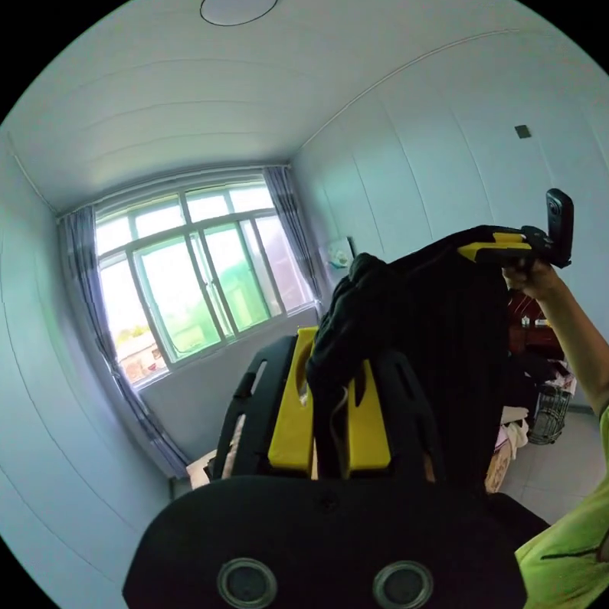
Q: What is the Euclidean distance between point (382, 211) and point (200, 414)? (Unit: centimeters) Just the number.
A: 312.8
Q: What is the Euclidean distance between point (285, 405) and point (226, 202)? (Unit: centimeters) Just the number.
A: 327.1
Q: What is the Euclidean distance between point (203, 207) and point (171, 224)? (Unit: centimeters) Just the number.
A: 47.9
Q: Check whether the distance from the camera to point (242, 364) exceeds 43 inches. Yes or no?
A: Yes
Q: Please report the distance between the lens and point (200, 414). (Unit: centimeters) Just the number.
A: 219.6
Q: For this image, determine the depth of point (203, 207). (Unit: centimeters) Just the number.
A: 260.2
